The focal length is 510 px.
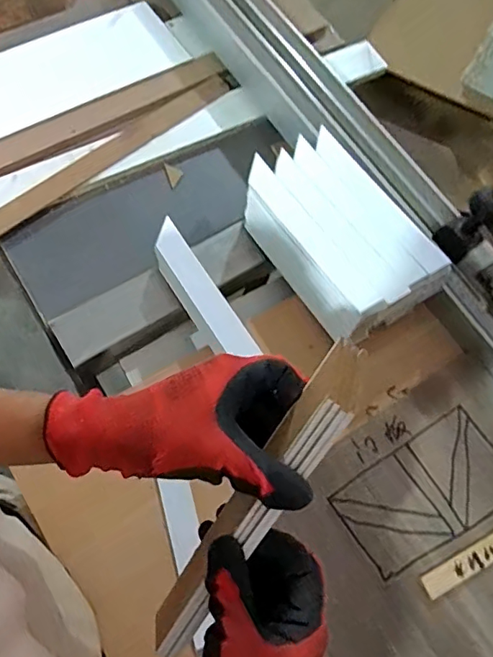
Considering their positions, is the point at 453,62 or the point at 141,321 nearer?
the point at 141,321

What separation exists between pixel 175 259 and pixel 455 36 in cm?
174.1

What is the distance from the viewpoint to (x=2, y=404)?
1.061ft

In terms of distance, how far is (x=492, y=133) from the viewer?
6.488 ft

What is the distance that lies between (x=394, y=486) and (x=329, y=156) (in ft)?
1.373

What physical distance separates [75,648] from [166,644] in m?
0.083

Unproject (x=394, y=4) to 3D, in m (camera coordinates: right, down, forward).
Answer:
(0.533, -1.180, 1.978)

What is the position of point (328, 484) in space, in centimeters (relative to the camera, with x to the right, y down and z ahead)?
(9.1, 17.7, 57.2)

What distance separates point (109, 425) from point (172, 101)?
64.2 centimetres

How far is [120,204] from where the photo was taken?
2.367 feet

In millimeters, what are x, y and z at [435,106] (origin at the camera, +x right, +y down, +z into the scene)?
(676, -799, 1945)

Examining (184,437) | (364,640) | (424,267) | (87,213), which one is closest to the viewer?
(184,437)

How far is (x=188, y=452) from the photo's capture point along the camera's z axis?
0.299 metres

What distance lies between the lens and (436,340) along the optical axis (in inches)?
26.30

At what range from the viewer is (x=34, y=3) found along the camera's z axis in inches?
33.92

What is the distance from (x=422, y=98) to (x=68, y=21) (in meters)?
1.487

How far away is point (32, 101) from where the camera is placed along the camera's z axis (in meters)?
0.840

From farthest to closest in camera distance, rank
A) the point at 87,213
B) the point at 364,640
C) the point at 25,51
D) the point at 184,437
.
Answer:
1. the point at 25,51
2. the point at 87,213
3. the point at 364,640
4. the point at 184,437

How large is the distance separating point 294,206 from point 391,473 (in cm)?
34.0

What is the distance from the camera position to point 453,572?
21.41 inches

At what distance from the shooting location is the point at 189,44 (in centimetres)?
85.7

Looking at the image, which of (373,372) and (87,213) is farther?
(87,213)

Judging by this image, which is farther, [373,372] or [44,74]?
[44,74]
